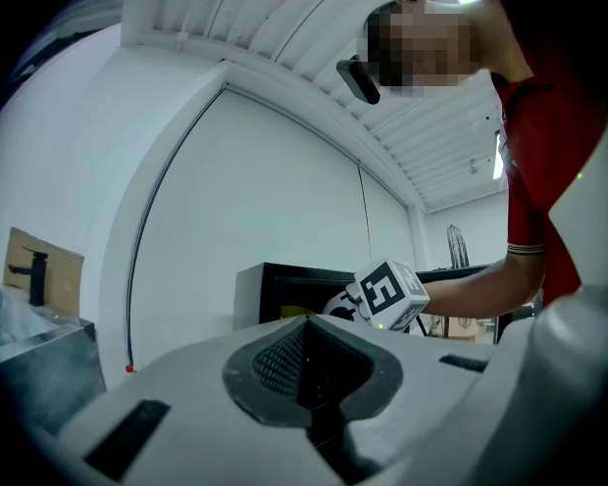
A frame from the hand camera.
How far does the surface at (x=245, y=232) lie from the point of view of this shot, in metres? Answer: 0.777 metres
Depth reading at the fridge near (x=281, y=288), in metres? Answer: 0.236 metres
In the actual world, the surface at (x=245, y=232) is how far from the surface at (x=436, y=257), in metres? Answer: 3.735 metres
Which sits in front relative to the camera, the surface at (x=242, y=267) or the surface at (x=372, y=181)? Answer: the surface at (x=242, y=267)
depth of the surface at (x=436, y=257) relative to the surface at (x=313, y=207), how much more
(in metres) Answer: 1.497 metres
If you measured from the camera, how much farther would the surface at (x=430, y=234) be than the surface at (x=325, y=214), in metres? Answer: 1.619 metres
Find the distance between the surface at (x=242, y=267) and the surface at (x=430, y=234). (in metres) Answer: 3.840 metres
